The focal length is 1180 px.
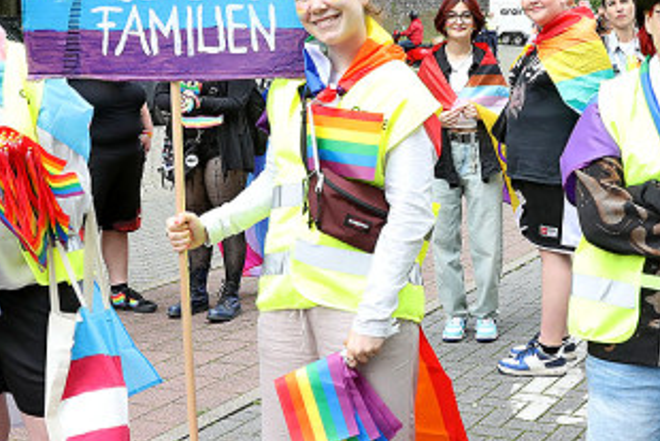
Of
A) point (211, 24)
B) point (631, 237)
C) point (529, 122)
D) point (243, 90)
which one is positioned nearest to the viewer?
point (631, 237)

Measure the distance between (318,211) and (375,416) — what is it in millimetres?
614

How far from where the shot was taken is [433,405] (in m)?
3.76

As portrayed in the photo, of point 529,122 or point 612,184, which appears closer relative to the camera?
point 612,184

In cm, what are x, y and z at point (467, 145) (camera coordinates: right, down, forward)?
(83, -45, 710)

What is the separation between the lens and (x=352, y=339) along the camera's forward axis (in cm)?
336

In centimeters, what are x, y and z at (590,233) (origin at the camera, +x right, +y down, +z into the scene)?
(70, 4, 312)

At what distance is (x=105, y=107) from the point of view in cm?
747

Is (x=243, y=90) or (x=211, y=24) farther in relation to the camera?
(x=243, y=90)

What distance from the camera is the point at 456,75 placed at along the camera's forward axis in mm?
7102

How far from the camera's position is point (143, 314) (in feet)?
26.4

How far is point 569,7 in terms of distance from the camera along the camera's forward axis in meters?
6.26

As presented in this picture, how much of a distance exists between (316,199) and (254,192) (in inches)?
12.0

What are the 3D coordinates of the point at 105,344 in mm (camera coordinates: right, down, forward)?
(-672, 373, 3725)

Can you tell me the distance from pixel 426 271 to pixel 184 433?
11.9 ft

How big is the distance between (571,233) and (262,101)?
2.70m

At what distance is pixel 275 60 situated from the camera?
3.60m

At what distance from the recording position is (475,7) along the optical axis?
7.12 meters

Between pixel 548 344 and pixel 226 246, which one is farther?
pixel 226 246

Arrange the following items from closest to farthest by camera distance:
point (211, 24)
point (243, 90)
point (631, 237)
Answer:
point (631, 237) → point (211, 24) → point (243, 90)

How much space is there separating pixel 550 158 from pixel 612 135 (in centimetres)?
315

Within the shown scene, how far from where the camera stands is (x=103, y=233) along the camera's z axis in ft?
25.6

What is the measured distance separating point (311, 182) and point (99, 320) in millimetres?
813
